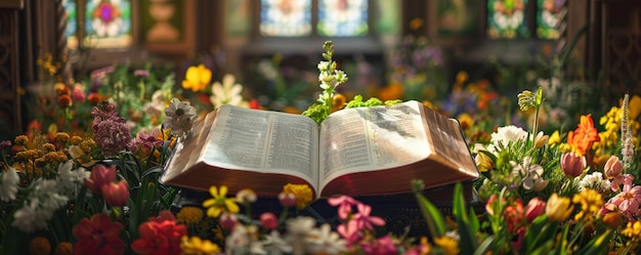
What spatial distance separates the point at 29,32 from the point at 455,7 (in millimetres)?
4944

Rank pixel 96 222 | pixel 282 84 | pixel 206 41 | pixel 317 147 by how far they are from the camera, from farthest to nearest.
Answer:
pixel 206 41, pixel 282 84, pixel 317 147, pixel 96 222

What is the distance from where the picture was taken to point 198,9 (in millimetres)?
7059

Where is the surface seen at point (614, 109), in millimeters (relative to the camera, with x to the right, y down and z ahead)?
(627, -39, 2314)

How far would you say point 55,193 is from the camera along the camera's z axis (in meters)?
1.51

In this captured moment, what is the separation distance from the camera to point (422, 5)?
25.3 feet

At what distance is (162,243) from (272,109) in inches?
125

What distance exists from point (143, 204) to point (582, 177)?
2.45 ft

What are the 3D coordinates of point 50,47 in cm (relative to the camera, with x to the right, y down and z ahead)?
(-83, -25, 335)

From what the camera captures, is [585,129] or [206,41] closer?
[585,129]

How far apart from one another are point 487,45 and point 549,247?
6.18m

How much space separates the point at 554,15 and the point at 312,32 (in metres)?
1.89

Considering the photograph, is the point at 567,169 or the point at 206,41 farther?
the point at 206,41

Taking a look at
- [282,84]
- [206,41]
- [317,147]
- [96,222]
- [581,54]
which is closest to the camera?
[96,222]

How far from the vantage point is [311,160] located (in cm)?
177

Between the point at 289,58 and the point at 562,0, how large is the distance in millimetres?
4260

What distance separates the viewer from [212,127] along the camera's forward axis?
1.84 meters

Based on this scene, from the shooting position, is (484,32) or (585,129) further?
(484,32)

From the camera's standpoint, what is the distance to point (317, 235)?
1272mm

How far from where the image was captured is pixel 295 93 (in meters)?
5.14

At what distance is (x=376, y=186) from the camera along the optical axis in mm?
1641

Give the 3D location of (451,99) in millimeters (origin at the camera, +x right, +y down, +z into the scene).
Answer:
(581, -123, 4836)

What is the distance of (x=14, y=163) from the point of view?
2133 mm
